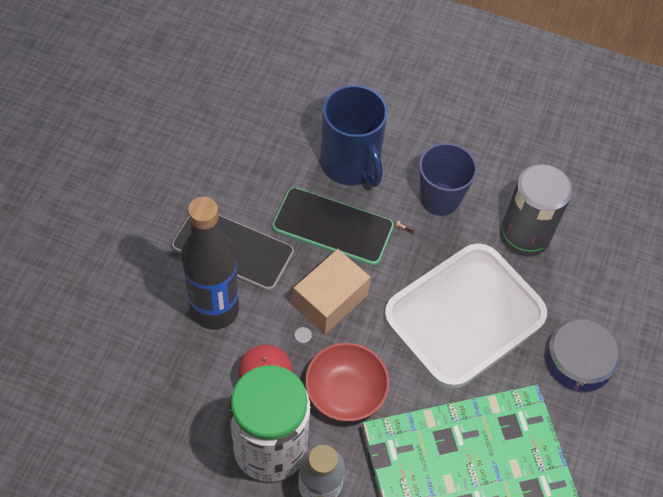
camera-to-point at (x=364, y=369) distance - 1.23 m
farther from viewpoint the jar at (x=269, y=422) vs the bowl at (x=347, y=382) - The bowl
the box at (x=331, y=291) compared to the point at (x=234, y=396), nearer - The point at (x=234, y=396)
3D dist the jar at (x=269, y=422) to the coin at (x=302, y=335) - 0.23 m
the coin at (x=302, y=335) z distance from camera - 1.26 m
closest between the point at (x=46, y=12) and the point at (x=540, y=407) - The point at (x=540, y=407)
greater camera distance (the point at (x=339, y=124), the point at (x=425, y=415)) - The point at (x=339, y=124)
